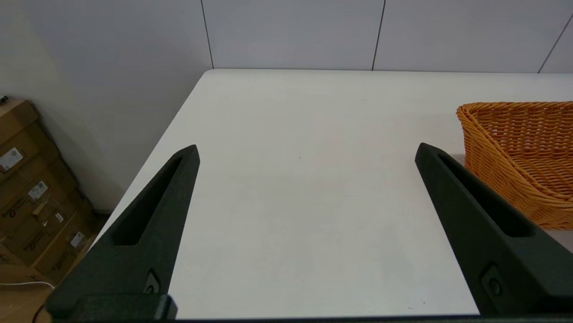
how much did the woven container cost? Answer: i can't tell its price from the photo.
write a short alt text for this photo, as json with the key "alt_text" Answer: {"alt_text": "a white tabletop with a woven basket on the right and dark gripper fingers in front"}
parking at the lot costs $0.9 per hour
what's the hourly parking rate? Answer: $0.9 per hour
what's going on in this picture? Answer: a dark gripper is pointed at a mostly empty white table with a brown-orange wicker basket at its right side, and cardboard boxes are stacked off to the left.
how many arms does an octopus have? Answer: eight arms
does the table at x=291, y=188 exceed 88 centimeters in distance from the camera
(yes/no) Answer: no
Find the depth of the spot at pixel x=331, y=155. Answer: 45.5 centimeters
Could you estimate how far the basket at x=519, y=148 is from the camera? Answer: 42.4 centimeters
